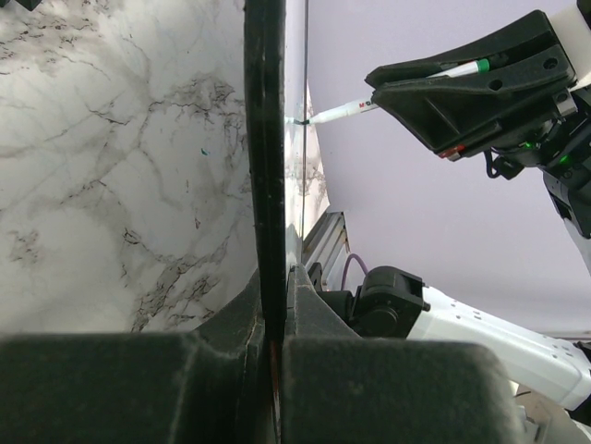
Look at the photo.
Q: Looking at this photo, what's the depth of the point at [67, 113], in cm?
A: Maybe 18 centimeters.
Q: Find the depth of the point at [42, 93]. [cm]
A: The depth is 17 centimeters.
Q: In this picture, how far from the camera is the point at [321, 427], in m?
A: Roughly 0.03 meters from the viewpoint.
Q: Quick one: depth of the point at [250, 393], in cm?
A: Estimated at 6 centimeters.
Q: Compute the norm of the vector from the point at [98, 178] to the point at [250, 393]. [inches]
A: That's roughly 7 inches.
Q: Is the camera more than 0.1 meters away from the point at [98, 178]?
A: yes
